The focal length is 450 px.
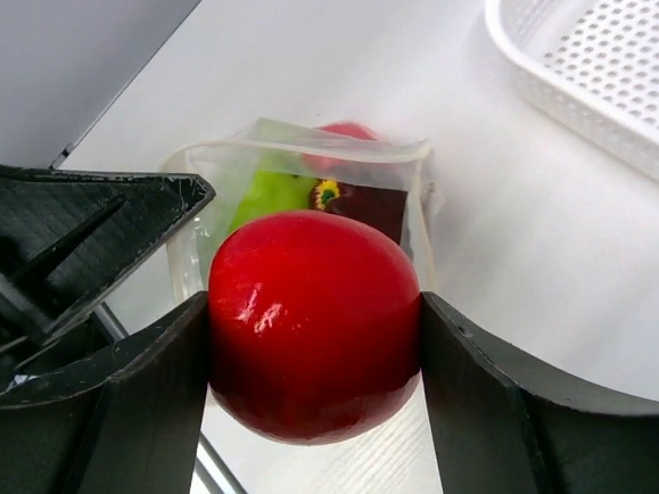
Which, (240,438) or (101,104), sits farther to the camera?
(101,104)

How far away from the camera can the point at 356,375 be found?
0.398 feet

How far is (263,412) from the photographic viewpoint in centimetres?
12.3

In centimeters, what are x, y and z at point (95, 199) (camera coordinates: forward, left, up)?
(17.6, 9.3, 1.9)

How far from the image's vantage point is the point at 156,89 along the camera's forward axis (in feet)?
1.838

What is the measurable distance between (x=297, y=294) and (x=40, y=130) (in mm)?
654

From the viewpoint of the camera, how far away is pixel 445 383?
11.2 centimetres

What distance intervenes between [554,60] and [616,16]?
6.2 cm

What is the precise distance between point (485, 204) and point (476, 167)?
0.035 meters

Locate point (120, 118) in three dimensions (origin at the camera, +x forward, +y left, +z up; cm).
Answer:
(56.8, 27.0, 16.5)

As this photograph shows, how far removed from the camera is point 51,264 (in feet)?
0.548

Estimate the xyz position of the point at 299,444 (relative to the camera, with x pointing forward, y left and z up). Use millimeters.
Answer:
(131, 9, -58)

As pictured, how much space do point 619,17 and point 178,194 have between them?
1.338 feet

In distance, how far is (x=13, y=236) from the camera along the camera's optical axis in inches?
6.46

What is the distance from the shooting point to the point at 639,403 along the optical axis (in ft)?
0.214

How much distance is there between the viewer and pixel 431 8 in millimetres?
452

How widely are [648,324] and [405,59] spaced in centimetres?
31.5

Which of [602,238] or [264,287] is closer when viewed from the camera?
[264,287]

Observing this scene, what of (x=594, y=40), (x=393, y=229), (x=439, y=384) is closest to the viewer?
(x=439, y=384)

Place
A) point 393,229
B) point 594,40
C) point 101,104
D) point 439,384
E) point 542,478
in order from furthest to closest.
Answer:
point 101,104, point 594,40, point 393,229, point 439,384, point 542,478

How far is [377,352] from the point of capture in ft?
0.404

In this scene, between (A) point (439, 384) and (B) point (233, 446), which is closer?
(A) point (439, 384)

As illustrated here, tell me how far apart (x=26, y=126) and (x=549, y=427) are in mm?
720
